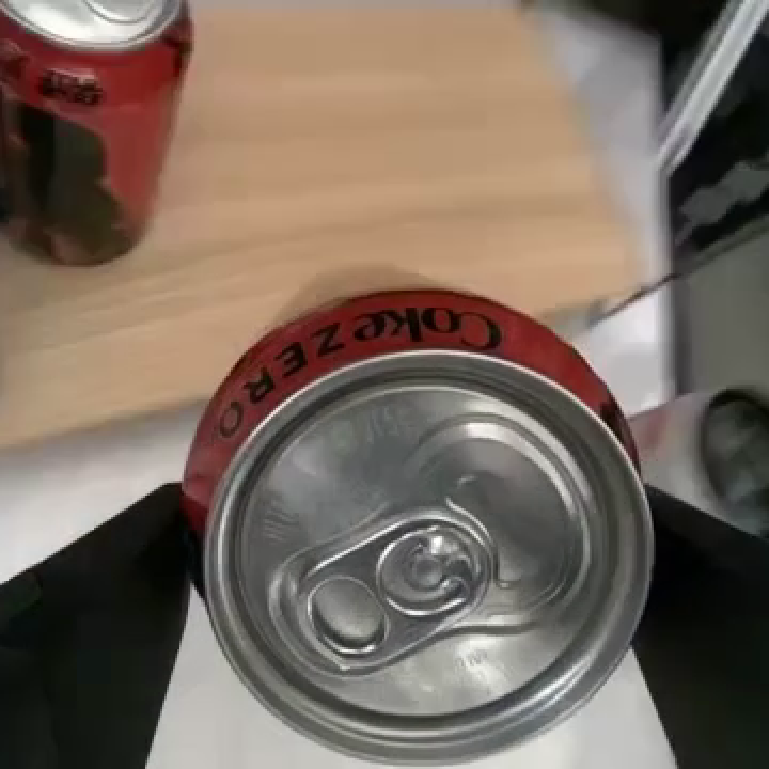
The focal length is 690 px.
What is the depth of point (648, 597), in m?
0.088
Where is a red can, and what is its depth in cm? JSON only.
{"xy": [75, 63], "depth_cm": 17.7}
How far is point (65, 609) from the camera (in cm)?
6.6
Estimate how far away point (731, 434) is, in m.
0.230
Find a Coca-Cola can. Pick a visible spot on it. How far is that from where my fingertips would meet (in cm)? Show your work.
Where the fingertips would meet: at (386, 511), depth ≈ 11.0 cm
Coca-Cola can: at (417, 503), depth ≈ 8.3 cm
Forward = object depth − fingertip depth = 8.3 − 11.0 = -2.7 cm
Right of the fingertips ≈ 0.1 cm
Down from the fingertips ≈ -0.6 cm
Distance = √(forward² + right² + down²) = √((-2.7)² + 0.1² + (-0.6)²) = 2.8 cm
